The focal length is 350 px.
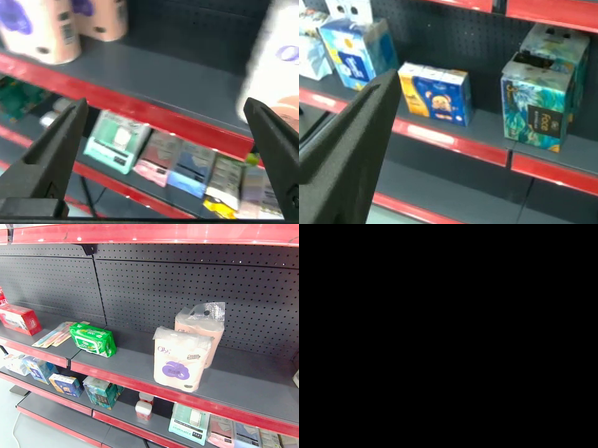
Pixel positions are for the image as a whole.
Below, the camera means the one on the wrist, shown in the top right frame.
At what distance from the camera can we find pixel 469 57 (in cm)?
101.2

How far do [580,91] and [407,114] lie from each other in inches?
16.61

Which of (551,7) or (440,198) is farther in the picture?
(440,198)

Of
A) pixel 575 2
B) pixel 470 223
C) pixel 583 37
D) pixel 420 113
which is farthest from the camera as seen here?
pixel 470 223

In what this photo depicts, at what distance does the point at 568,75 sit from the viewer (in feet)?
2.12

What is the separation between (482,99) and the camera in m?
0.89

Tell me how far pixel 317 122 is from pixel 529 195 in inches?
36.71

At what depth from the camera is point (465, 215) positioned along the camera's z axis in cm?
105.8

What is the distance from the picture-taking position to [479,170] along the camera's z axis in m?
1.16

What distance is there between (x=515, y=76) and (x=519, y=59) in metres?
0.06

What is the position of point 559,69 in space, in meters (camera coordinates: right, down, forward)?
(0.220, -0.084, 0.661)

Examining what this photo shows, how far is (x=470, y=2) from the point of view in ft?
1.74

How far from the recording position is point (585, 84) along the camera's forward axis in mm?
868

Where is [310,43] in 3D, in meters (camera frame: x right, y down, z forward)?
(-0.351, -0.178, 0.970)

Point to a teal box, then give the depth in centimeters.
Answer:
(543,88), 63.6 centimeters

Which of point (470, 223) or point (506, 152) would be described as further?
point (470, 223)

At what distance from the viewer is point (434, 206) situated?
109.1cm

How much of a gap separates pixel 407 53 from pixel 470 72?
21.3 centimetres
